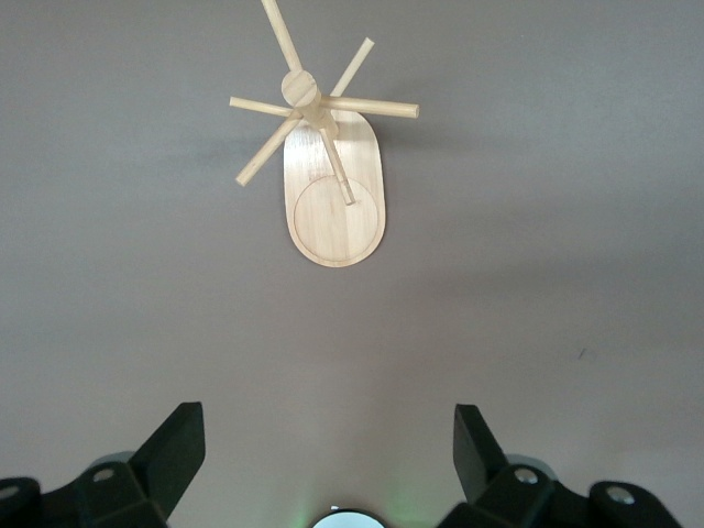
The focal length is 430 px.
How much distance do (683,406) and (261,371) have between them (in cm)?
65.8

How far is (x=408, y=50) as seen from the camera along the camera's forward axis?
557 millimetres

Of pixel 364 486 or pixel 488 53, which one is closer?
pixel 488 53

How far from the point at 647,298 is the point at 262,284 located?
0.57 meters

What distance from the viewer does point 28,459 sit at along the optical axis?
0.69m

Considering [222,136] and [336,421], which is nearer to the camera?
[222,136]

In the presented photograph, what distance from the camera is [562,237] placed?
1.987 ft

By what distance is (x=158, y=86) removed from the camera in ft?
1.87

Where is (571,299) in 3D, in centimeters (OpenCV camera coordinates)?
(31.8, 4.6, 62.5)

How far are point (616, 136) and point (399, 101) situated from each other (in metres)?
0.30

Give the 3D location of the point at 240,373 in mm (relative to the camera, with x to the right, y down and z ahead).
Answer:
(-178, 162, 657)

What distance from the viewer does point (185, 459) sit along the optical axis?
0.442 ft

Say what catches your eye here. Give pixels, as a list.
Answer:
- rack (333, 182)

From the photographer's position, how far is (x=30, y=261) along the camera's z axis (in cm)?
62.3

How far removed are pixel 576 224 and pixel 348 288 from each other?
13.32 inches

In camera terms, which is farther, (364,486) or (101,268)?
(364,486)

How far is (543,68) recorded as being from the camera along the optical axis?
1.835 feet

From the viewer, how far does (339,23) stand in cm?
55.2
